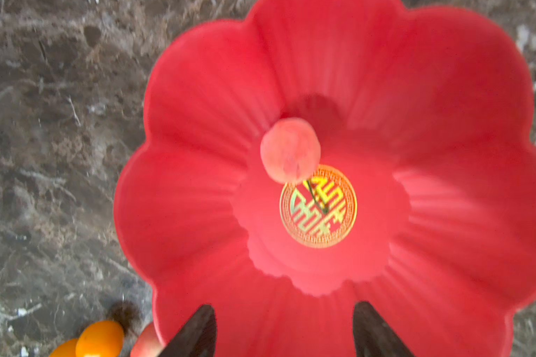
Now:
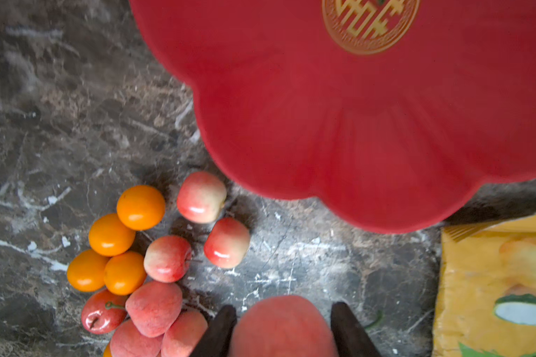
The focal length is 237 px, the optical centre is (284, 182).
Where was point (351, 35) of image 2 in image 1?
[300, 230]
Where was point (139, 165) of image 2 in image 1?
[108, 297]
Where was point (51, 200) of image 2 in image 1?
[20, 312]
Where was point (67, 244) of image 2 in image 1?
[25, 354]
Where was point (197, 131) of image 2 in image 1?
hidden
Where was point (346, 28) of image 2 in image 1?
[297, 224]
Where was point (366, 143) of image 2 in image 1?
[305, 327]
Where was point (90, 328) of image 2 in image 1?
out of view
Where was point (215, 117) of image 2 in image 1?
[169, 306]
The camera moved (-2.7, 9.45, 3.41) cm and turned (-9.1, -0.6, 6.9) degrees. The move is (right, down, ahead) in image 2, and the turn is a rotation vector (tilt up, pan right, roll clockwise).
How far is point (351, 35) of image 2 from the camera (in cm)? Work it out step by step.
Match in image 1: (300, 230)
Lens distortion: small, but non-square pixels can throw off triangulation
Depth by eye ≈ 15.6 cm
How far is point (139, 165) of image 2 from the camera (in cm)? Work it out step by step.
Match in image 1: (108, 297)
Lens distortion: small, but non-square pixels can throw off triangulation
Depth by eye ≈ 19.8 cm
